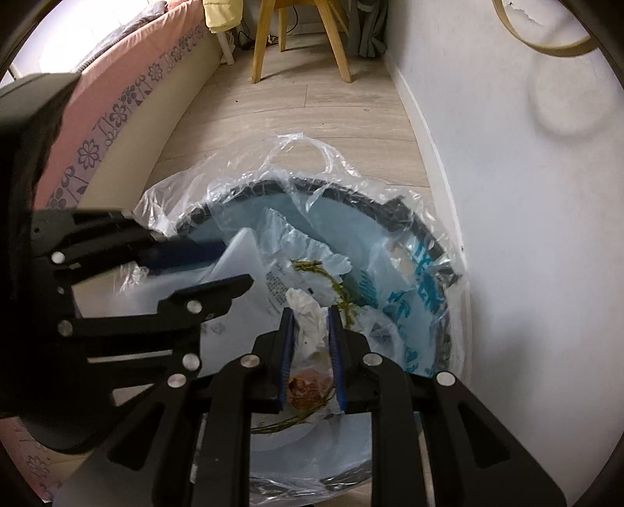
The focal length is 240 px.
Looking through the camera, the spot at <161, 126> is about 65.8 cm away.
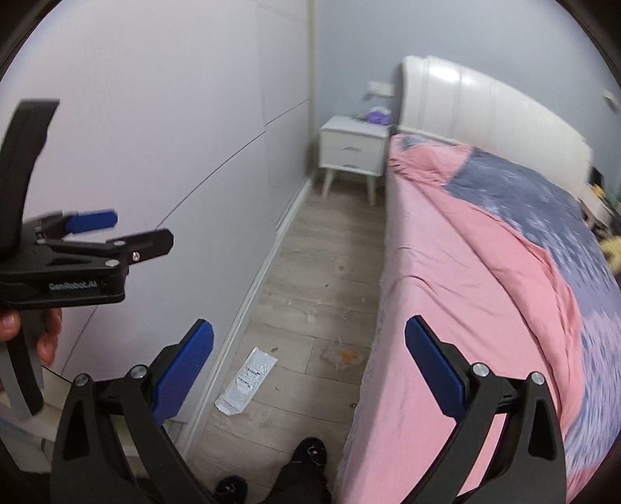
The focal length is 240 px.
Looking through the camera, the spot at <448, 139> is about 120.7 cm away.
